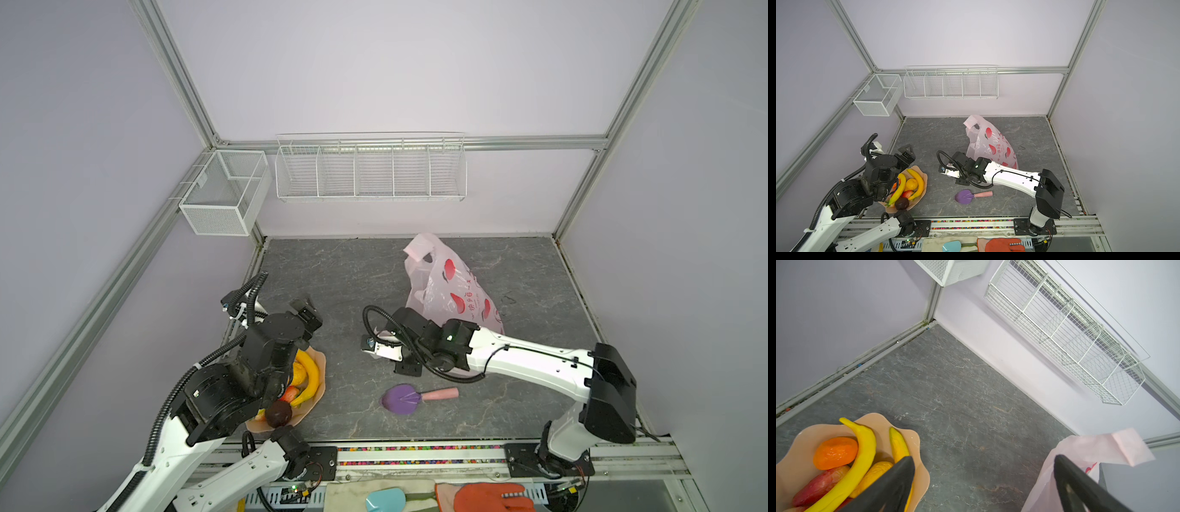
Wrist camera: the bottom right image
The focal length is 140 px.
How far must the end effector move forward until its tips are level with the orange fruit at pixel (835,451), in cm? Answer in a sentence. The remaining forward travel before the fingers are even with the orange fruit at pixel (835,451) is 11.2 centimetres.
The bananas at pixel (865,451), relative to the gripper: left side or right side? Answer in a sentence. In the photo, the bananas at pixel (865,451) is found to the left of the gripper.
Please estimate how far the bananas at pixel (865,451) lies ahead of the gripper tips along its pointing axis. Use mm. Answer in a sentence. Only counting the approach direction, the bananas at pixel (865,451) is forward of the fingertip plane by 133 millimetres.
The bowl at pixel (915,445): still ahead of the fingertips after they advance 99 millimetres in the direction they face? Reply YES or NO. YES
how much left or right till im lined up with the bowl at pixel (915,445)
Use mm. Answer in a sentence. In the left-right direction, the bowl at pixel (915,445) is displaced from the claw by 148 millimetres left.
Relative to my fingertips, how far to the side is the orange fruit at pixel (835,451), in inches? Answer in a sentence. The off-center distance of the orange fruit at pixel (835,451) from the gripper centerline is 9.8 inches left.
